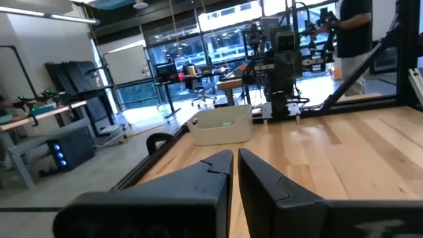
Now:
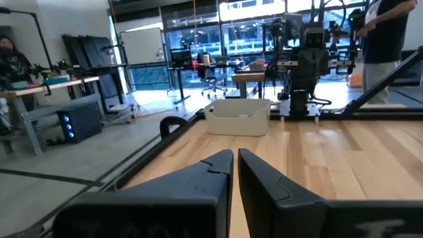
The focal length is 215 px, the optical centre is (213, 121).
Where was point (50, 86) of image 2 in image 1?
[37, 117]
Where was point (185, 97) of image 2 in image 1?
[175, 110]
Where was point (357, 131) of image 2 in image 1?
[336, 125]
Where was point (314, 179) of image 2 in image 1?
[296, 178]
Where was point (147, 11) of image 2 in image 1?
[128, 30]
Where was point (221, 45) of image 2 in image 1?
[205, 55]
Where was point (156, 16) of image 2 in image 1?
[138, 34]
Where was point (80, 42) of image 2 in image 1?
[64, 69]
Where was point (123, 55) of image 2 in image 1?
[109, 76]
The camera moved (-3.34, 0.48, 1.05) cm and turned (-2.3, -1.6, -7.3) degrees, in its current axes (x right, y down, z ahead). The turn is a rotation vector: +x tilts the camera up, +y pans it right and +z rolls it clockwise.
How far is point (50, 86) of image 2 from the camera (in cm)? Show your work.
Match in image 1: (37, 117)
Lens distortion: small
Corrected for the turn = (37, 117) rotated by (2.3, 1.6, 7.3) degrees = (49, 87)
Parallax in x = 49 - 50 = -1 px, too small to triangulate
Estimated depth ≈ 271.8 cm
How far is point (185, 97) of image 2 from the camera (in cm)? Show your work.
Match in image 1: (175, 110)
Lens distortion: small
Corrected for the turn = (175, 110) rotated by (2.3, 1.6, 7.3) degrees = (183, 97)
Parallax in x = 183 - 185 = -2 px, too small to triangulate
Estimated depth ≈ 438.9 cm
